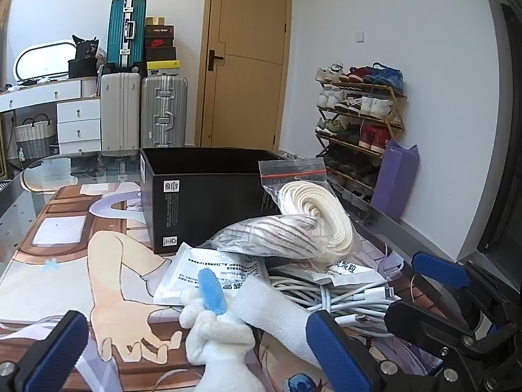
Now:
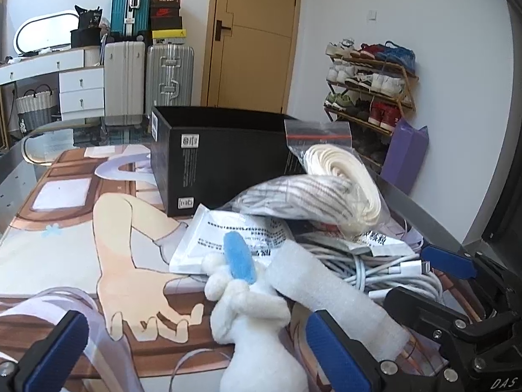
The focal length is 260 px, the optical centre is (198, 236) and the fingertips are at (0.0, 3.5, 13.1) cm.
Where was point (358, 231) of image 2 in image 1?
[329, 261]
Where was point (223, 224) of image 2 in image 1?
[202, 261]
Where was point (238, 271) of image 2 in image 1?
[210, 303]
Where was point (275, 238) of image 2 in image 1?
[248, 272]
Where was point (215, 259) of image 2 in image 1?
[190, 292]
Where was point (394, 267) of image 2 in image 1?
[359, 294]
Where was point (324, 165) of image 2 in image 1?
[296, 202]
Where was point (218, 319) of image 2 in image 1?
[191, 344]
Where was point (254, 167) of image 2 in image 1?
[233, 205]
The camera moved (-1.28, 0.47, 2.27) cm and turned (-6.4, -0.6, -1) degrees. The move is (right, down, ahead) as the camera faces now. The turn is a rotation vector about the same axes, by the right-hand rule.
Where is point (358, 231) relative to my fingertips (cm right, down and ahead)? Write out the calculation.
Match in image 1: (329, 261)
Lens distortion: too large to triangulate
Estimated depth ≈ 16.9 cm
Right of the camera ≈ 12.0 cm
Down from the camera ≈ -0.4 cm
From the fingertips = (right, down, depth) - fingertips = (12.0, -0.4, 16.9) - (0.0, 3.5, 13.1) = (12.0, -3.9, 3.8) cm
Between the fingers? no
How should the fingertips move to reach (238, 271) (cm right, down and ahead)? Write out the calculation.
Match in image 1: (210, 303)
Lens distortion: small
Without the rotation = (210, 303) rotated by (6.4, 0.6, 1) degrees = (212, 273)
Parallax in x = 212 - 238 = -26 px
Pixels from centre = 212 - 198 = 14 px
Depth = (focal length · move right - pixels from centre · move ahead) / parallax = (260 · (-1.28) - 14 · 2.27) / (-26) = (-332.8 - 31.78) / (-26) = -364.58 / (-26) = 14.0 cm
Right of the camera = (x - centre x) · depth / focal length = (238 - 198) · 14.0 / 260 = 2.2 cm
Down from the camera = (y - centre y) · depth / focal length = (271 - 236) · 14.0 / 260 = 1.9 cm
From the fingertips = (right, down, depth) - fingertips = (2.2, 1.9, 14.0) - (0.0, 3.5, 13.1) = (2.2, -1.6, 0.9) cm
Between the fingers? maybe
